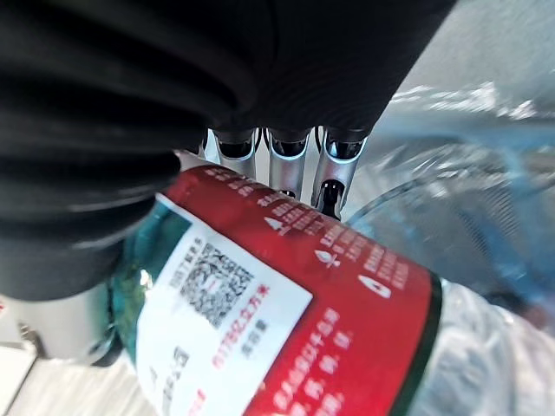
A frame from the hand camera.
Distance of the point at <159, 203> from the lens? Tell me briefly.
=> The range from the camera to the point at <159, 203> is 8.5 cm.
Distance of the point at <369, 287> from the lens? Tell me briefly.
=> The range from the camera to the point at <369, 287> is 7.0 cm.
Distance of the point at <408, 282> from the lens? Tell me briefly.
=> The range from the camera to the point at <408, 282> is 7.4 cm.
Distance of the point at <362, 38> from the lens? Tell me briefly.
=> The range from the camera to the point at <362, 38> is 4.9 cm.
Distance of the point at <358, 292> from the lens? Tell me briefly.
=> The range from the camera to the point at <358, 292> is 6.8 cm.
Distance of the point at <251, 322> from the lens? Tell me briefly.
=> The range from the camera to the point at <251, 322> is 6.4 cm.
